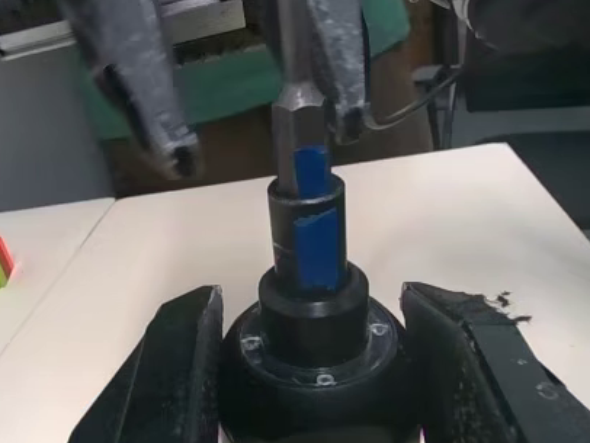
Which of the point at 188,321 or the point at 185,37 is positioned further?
the point at 185,37

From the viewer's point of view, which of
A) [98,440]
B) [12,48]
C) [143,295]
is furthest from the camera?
[143,295]

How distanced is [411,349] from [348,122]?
0.036 meters

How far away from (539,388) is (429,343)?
0.063 feet

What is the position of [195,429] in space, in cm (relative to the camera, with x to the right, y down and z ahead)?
(-1.1, 2.3, 6.2)

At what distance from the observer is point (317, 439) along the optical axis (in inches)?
2.94

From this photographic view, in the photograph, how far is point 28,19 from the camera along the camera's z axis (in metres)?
0.126

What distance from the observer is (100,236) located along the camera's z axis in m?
0.531

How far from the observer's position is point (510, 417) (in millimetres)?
61

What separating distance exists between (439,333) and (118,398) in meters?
0.042

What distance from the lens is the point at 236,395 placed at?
0.262 feet

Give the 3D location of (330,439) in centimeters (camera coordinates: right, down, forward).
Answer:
(0.5, 2.9, 7.5)

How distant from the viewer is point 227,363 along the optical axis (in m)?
0.083

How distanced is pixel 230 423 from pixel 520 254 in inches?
13.79

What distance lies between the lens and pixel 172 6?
0.133 m

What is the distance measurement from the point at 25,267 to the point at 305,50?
49.5cm

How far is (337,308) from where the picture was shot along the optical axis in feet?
0.248

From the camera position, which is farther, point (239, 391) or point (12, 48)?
point (12, 48)

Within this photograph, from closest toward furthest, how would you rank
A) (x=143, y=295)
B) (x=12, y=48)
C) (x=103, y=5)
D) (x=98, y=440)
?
(x=98, y=440), (x=103, y=5), (x=12, y=48), (x=143, y=295)

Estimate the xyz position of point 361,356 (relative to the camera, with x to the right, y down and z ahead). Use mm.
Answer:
(9, 19, 80)

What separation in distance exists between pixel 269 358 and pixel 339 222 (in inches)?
0.87

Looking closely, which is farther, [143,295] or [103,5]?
[143,295]

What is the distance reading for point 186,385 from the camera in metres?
0.065
